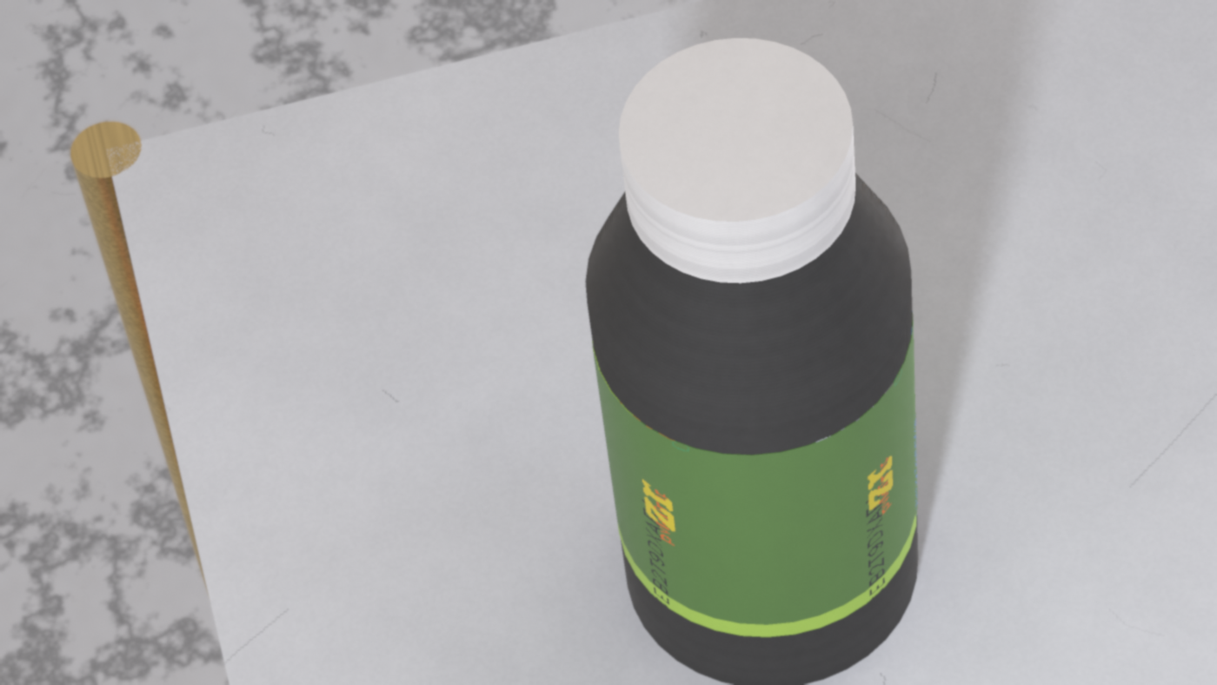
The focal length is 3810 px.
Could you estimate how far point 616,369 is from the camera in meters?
0.51

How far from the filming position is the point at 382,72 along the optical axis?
232.8cm

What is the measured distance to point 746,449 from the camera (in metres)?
0.51

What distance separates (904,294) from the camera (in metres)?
0.51

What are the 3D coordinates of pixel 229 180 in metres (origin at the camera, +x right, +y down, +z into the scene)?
(-0.062, -0.027, 0.623)

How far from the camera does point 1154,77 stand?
62.0 cm

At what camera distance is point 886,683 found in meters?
0.56

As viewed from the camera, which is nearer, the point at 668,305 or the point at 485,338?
the point at 668,305

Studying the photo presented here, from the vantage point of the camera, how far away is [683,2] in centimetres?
234.1

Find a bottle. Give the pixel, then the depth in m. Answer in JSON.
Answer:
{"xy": [755, 370], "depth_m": 0.498}

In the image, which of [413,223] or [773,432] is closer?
[773,432]

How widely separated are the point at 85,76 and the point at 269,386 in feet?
5.82

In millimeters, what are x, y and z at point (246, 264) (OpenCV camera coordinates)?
(-58, -13, 613)

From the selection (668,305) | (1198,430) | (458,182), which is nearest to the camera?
(668,305)

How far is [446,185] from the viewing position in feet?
2.03

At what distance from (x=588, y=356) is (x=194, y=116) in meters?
1.75

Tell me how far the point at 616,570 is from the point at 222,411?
0.07m

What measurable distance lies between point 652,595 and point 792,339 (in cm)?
7.1
